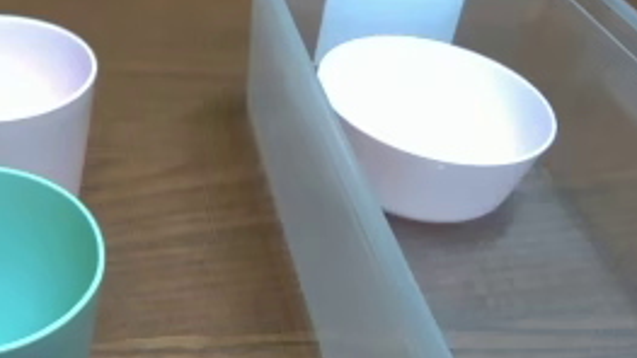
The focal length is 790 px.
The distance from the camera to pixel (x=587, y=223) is 41.6 centimetres.
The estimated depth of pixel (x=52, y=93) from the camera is 32.0 centimetres.
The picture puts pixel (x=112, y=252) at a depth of 34.0 centimetres.
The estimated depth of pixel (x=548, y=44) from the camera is 45.1 centimetres.
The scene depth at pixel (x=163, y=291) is 32.7 centimetres.
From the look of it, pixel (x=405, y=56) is 43.8 centimetres from the camera.
